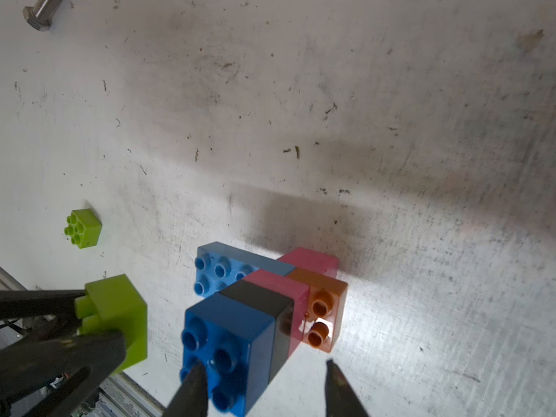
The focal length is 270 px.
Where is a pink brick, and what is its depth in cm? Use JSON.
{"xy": [309, 260], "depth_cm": 18.4}
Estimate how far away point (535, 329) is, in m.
0.15
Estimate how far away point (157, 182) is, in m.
0.27
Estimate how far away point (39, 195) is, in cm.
38.1
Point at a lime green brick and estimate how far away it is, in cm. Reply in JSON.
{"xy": [82, 231], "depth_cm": 30.8}
